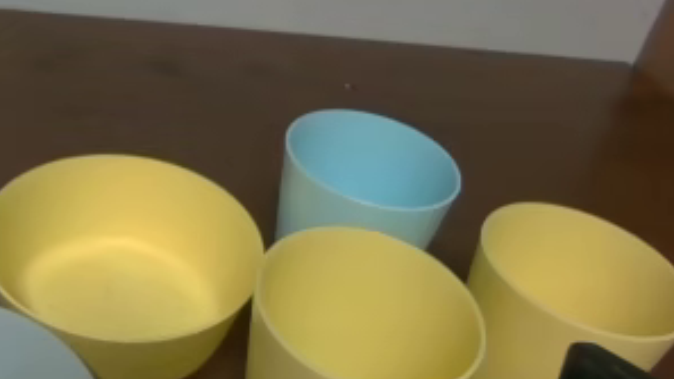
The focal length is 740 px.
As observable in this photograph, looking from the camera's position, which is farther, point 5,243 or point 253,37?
point 253,37

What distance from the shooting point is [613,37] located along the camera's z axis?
713 millimetres

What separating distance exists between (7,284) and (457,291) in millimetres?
180

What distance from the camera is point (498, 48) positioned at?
689mm

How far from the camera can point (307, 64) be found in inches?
23.19

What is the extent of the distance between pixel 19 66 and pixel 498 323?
361 mm

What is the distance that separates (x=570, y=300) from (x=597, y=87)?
389 mm

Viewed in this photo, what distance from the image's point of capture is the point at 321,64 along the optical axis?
1.951ft

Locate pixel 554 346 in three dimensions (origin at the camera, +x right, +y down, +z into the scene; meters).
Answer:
(0.072, 0.053, 0.276)

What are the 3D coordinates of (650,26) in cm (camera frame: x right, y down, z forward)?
(27.5, -14.9, 71.5)

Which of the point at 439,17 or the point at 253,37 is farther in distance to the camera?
the point at 439,17

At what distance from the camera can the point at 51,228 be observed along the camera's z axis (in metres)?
0.328

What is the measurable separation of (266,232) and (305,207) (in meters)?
0.095

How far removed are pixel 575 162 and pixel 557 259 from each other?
0.782 ft

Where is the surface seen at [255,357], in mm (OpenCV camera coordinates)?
(-28, 55, 245)

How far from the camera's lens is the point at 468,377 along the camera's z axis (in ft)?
0.742

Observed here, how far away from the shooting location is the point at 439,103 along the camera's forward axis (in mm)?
584

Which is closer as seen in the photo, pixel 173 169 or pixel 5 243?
pixel 5 243

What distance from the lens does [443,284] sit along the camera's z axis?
0.888 ft

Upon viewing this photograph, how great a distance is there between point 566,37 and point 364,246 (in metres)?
0.490

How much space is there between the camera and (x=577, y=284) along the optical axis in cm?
33.8

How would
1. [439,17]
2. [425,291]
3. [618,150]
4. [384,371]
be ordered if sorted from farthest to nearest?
[439,17] > [618,150] > [384,371] > [425,291]

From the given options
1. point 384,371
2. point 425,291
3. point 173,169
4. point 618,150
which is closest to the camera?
point 425,291
